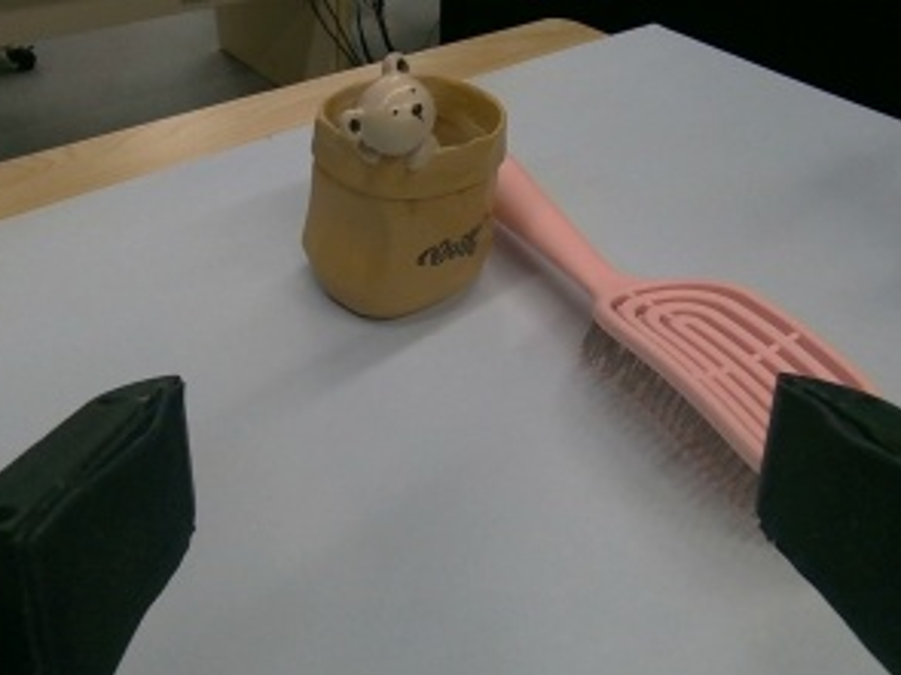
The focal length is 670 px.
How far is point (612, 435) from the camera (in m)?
0.255
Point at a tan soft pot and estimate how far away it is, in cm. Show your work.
Pixel: (398, 221)
Endpoints: (311, 187), (490, 205)
Size in the image = sqrt((490 - 311)^2 + (205 - 187)^2) = 180 px
Actual size: about 7.4 cm
Depth = focal length * actual size / size in the image = 670 * 7.4 / 180 = 27.5 cm
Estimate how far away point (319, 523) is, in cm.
22.0
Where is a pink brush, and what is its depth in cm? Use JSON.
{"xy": [700, 328], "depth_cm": 25.2}
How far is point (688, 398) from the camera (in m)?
0.229
